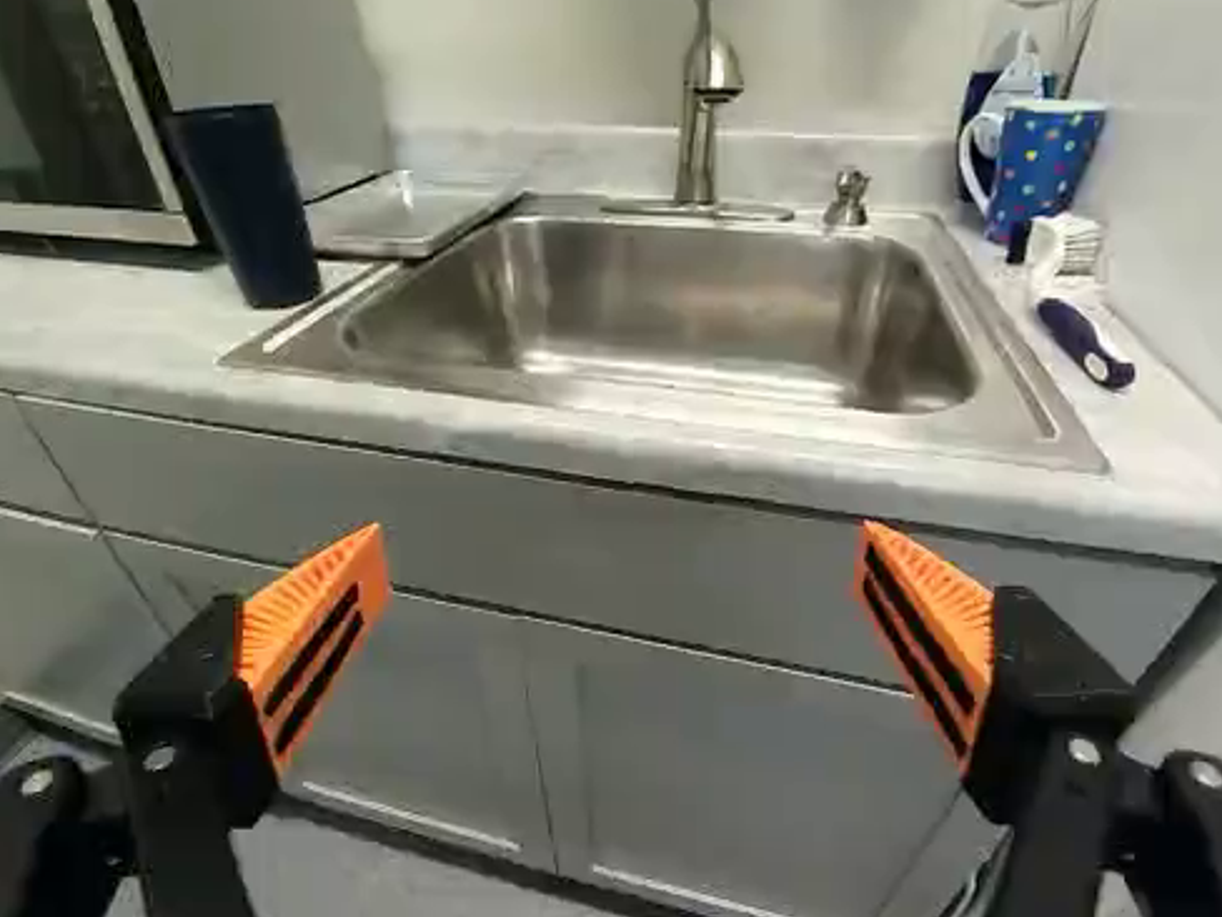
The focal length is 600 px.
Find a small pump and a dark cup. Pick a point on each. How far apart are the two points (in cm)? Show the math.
Small pump: pixel (850, 199), depth ≈ 74.8 cm
Dark cup: pixel (249, 204), depth ≈ 51.0 cm
Gap in the image plane ≈ 61.2 cm
Depth gap = 74.8 − 51.0 = 23.8 cm
Total distance = √(gap in the image plane² + depth gap²) = √(61.2² + 23.8²) = 65.7 cm
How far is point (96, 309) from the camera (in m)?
0.571
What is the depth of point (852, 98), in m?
0.803
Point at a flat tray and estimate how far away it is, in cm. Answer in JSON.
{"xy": [406, 209], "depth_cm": 79.2}
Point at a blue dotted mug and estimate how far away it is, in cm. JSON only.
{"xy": [1037, 161], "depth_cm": 61.0}
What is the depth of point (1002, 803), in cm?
11.4
